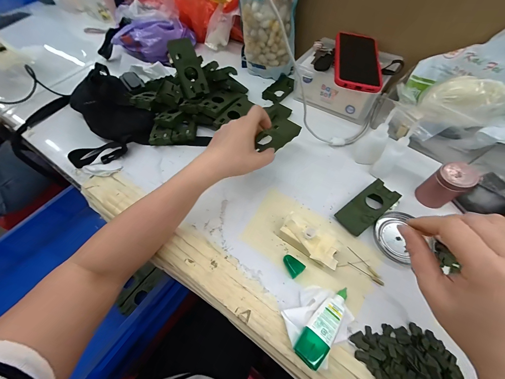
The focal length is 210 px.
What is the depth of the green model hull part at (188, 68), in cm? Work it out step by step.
Endpoints: (179, 38), (200, 97)
True size ≈ 12.1 cm
Apparent size = √((200 − 179)² + (97 − 38)²) = 63 px
Distance from the camera = focal length × true size / apparent size = 210 × 12.1 / 63 = 40.3 cm
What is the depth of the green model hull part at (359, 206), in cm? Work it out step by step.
Endpoints: (348, 231), (396, 191)
True size ≈ 10.0 cm
Apparent size = √((396 − 348)² + (231 − 191)²) = 62 px
Distance from the camera = focal length × true size / apparent size = 210 × 10.0 / 62 = 33.9 cm
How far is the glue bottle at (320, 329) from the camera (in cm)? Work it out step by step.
Endpoints: (346, 287), (303, 361)
True size ≈ 10.4 cm
Apparent size = √((346 − 303)² + (361 − 287)²) = 86 px
Distance from the camera = focal length × true size / apparent size = 210 × 10.4 / 86 = 25.4 cm
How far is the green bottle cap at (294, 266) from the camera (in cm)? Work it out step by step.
Endpoints: (284, 255), (300, 273)
True size ≈ 3.4 cm
Apparent size = √((300 − 284)² + (273 − 255)²) = 24 px
Distance from the camera = focal length × true size / apparent size = 210 × 3.4 / 24 = 29.8 cm
